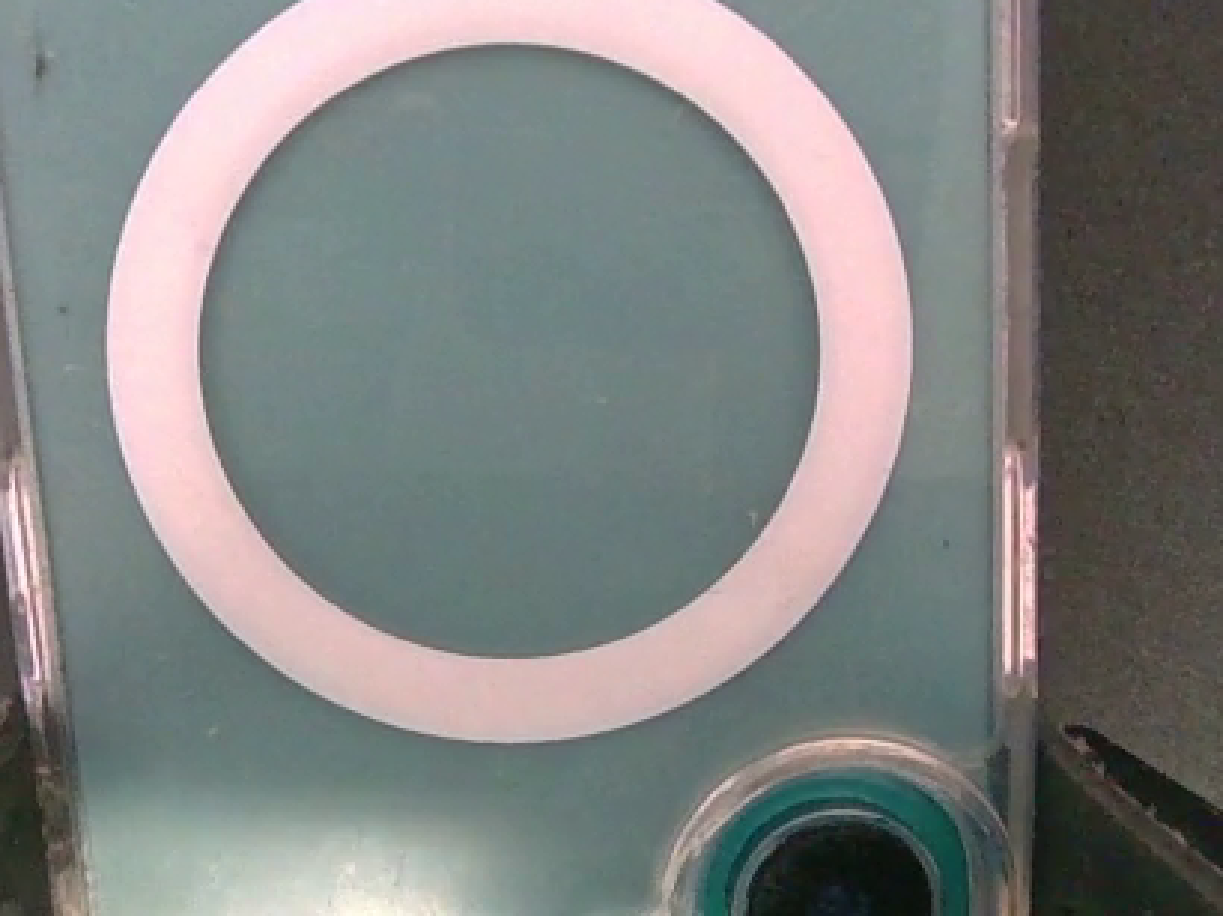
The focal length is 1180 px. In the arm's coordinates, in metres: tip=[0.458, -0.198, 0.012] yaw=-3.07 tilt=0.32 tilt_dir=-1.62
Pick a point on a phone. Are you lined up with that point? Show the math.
Phone: at (487, 61)
Going straight down, the gripper lands at: (542, 785)
Error right in the image ≈ -0.004 m
Error up in the image ≈ 0.056 m
Image right, in the arm's axes = (cos(yaw), sin(yaw)) = (cos(-3.07), sin(-3.07)) = (-0.997, -0.072)
Image up, in the arm's axes = (-sin(yaw), cos(yaw)) = (0.072, -0.997)
Move = error right × image right + error up × image up = -0.004 × (-0.997, -0.072) + 0.056 × (0.072, -0.997) = (0.008, -0.056) m
Goal = tip + move = (0.458, -0.198) + (0.008, -0.056) = (0.466, -0.254) m
Distance to move = √(0.008² + (-0.056)²) = 0.057 m
Lined up (within 0.02 m)? 0.057 ≥ 0.02, so no
